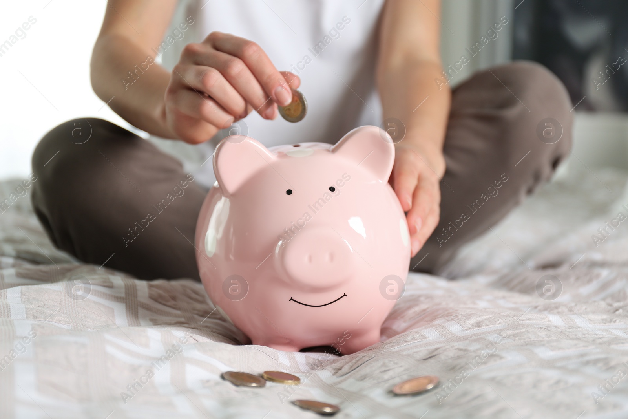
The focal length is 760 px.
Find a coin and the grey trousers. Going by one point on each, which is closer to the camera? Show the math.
Coin: at (416, 385), depth ≈ 42.4 cm
Grey trousers: at (167, 201), depth ≈ 69.3 cm
Compare the depths: 42.4 < 69.3
Answer: coin
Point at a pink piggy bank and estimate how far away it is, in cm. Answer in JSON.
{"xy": [304, 241], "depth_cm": 47.3}
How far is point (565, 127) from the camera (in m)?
0.756
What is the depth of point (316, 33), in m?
0.856
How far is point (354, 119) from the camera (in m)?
0.850
